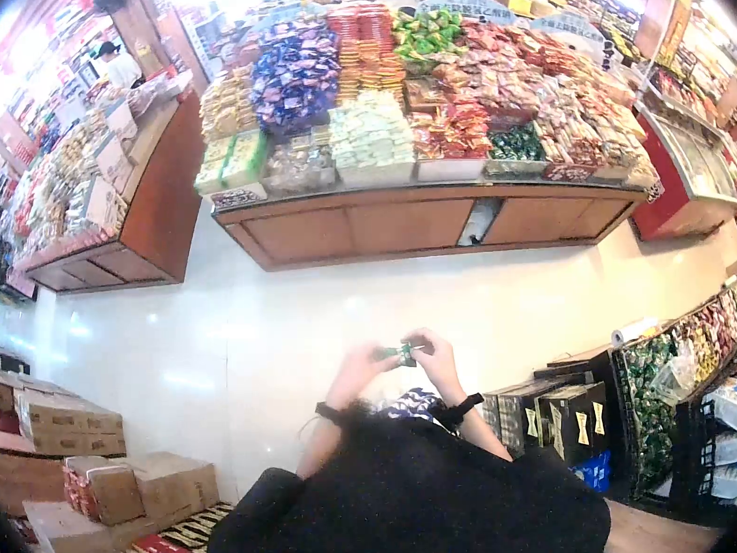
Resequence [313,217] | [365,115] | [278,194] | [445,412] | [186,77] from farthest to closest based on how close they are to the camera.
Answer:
[186,77] → [313,217] → [278,194] → [365,115] → [445,412]

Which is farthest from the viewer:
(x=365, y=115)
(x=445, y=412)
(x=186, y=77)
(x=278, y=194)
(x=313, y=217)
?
(x=186, y=77)

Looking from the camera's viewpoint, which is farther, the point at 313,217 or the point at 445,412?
the point at 313,217

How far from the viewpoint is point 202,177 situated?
3.215 ft

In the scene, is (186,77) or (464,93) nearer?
(464,93)

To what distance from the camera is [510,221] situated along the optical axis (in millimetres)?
1566

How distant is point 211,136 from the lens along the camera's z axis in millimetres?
1025

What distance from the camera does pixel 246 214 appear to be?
1.221 meters

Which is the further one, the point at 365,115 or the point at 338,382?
the point at 365,115

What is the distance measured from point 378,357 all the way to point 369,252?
1012mm

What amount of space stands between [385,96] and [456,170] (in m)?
0.405

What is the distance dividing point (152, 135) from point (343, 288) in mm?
1661

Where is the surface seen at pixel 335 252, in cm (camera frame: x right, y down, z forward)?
(-16.8, -12.0, 144.6)

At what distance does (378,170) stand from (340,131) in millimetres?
211

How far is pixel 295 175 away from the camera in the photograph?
3.519 ft

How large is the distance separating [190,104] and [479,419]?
2.540 meters

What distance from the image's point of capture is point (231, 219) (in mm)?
1245

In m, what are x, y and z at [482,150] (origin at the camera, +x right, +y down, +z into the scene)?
(0.446, -0.488, 0.985)

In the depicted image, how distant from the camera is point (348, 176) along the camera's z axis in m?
1.052

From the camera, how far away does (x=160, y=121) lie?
142.5 cm

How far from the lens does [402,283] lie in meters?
1.757

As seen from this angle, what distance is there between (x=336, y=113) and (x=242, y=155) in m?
0.418

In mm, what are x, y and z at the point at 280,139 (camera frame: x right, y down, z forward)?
(-368, -572, 1071)
